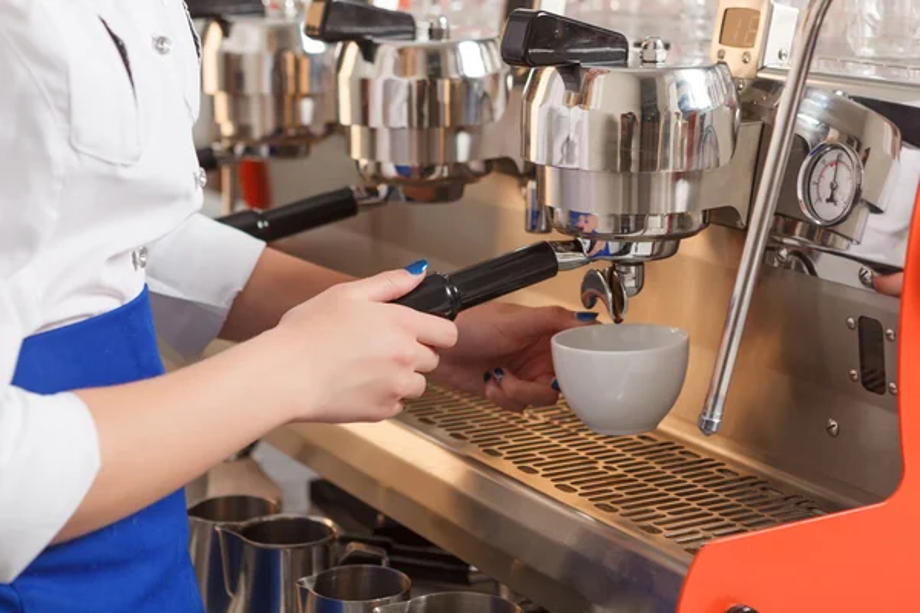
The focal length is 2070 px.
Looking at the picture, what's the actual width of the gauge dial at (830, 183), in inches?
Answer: Close to 2.3 inches.
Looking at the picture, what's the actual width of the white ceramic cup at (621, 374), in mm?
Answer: 91 millimetres or so.
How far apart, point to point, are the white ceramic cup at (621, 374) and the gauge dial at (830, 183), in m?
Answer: I'd say 0.195 metres.
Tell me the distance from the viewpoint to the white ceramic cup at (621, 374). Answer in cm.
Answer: It's roughly 144.5 centimetres from the lens.
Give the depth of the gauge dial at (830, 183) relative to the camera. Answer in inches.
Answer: Maybe 56.2 inches.
